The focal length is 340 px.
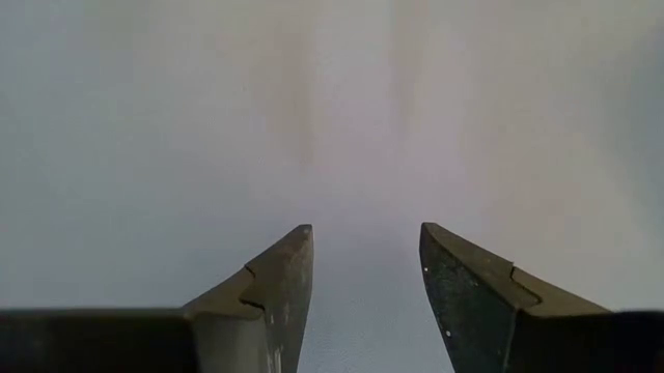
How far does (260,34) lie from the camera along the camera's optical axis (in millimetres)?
149

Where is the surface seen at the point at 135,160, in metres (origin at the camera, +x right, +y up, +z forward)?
(-0.079, 0.011, 0.133)

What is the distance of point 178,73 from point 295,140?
0.189 feet

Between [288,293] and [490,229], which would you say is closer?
[288,293]

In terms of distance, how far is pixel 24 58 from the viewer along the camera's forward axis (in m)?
0.138

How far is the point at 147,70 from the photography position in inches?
5.56

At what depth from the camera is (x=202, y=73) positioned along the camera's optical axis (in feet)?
0.470

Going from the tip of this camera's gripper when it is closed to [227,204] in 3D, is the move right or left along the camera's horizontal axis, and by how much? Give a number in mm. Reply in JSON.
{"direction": "left", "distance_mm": 52}

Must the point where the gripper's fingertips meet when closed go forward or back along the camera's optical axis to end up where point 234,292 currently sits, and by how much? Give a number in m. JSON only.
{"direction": "back", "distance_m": 0.045}

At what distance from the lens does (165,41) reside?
14.5 centimetres

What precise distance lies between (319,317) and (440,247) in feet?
0.203

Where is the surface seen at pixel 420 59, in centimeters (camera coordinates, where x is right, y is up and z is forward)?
(4.1, 5.9, 15.4)

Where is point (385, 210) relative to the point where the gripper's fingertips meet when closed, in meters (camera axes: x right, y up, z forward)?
(0.011, 0.009, 0.029)

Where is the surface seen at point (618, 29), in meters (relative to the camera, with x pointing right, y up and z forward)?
(0.145, 0.080, 0.168)

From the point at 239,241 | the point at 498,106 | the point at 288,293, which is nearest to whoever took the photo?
the point at 288,293

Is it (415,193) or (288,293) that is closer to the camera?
(288,293)

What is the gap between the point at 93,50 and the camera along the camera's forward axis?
14.1 centimetres

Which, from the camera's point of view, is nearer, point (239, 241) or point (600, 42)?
point (239, 241)

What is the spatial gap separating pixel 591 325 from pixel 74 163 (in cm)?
16.4

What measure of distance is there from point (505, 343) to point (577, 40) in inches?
6.69

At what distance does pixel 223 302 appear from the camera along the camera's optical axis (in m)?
0.061

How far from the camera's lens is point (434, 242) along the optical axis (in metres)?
0.092

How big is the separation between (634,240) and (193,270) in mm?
186

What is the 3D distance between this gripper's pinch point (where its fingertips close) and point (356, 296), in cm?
3.2

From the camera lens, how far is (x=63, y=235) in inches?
4.93

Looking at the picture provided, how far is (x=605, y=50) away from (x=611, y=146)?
0.051 meters

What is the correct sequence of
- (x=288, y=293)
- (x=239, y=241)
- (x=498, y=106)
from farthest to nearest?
(x=498, y=106) → (x=239, y=241) → (x=288, y=293)
